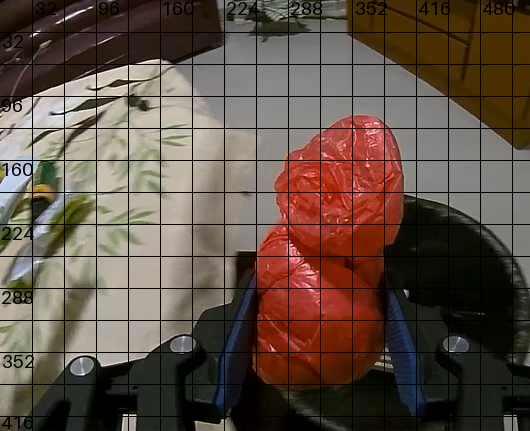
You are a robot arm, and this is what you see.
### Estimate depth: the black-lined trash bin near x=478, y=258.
roughly 29.4 centimeters

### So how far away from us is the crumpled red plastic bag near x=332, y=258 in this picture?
roughly 10.2 centimeters

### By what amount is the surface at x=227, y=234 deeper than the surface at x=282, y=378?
roughly 15.0 centimeters

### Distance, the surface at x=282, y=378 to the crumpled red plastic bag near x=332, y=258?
roughly 4.0 centimeters

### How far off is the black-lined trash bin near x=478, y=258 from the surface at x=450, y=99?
roughly 131.4 centimeters

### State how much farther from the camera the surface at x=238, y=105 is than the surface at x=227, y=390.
roughly 142.1 centimeters

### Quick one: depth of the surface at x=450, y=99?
roughly 131.7 centimeters

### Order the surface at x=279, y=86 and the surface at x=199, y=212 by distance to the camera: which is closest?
the surface at x=199, y=212

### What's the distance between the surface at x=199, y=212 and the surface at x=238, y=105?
roughly 135.0 centimeters

